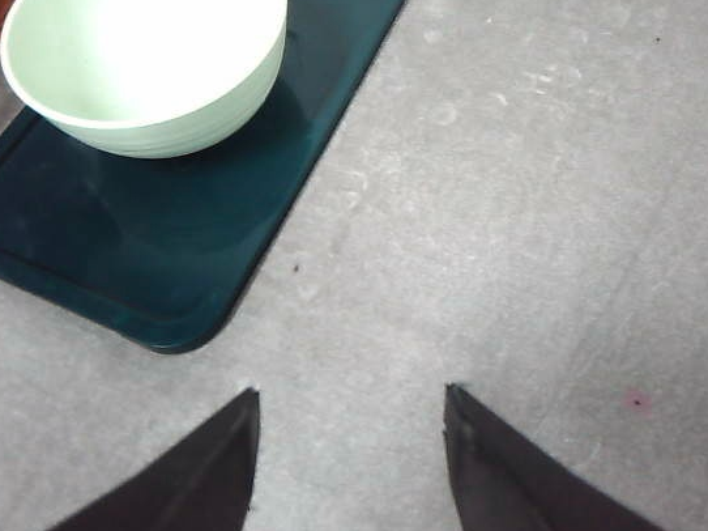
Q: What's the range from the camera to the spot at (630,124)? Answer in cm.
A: 30.5 centimeters.
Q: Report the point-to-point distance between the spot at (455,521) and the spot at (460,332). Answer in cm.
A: 7.7 centimeters.
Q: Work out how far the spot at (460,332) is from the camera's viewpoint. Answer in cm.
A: 26.2 centimeters.
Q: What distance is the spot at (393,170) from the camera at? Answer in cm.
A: 30.1 centimeters.
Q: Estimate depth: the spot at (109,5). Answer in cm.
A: 30.7 centimeters.
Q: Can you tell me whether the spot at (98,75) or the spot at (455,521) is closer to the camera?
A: The spot at (455,521).
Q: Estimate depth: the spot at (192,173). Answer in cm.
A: 30.3 centimeters.
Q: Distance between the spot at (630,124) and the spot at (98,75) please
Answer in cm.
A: 27.6 centimeters.
